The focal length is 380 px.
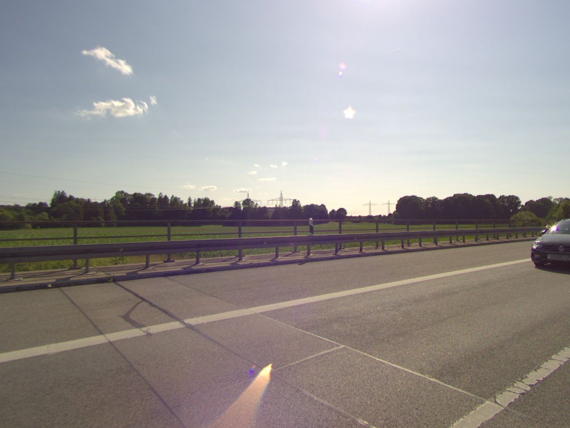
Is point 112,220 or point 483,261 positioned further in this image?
point 483,261

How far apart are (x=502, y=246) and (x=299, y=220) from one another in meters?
10.3

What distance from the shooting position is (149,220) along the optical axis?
10.5 meters

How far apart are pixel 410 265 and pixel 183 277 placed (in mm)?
6283

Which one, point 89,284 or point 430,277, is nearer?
point 89,284

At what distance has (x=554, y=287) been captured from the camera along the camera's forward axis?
24.9ft

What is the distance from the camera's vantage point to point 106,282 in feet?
26.4

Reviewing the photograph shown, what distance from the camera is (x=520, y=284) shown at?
26.1 ft

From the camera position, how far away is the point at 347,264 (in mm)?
10896

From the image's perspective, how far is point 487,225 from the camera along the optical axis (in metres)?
22.7

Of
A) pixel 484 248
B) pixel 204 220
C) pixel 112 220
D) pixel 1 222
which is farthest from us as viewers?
pixel 484 248

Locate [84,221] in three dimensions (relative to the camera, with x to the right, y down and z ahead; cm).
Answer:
(-490, 18, 950)

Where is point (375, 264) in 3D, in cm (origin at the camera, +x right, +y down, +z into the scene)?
(260, 140, 1088)

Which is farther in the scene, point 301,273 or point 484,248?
point 484,248

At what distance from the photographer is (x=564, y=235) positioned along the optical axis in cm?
1092

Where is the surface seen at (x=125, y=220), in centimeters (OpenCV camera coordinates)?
(-417, 17, 1009)

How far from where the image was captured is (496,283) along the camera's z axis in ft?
26.6

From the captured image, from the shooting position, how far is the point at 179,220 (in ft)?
36.1

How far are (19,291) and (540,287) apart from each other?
33.2 feet

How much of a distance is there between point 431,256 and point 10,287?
39.0 ft

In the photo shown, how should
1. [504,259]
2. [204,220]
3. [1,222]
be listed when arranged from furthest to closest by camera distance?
[504,259], [204,220], [1,222]

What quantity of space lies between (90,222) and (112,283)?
2.43m

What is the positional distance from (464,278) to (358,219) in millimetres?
7061
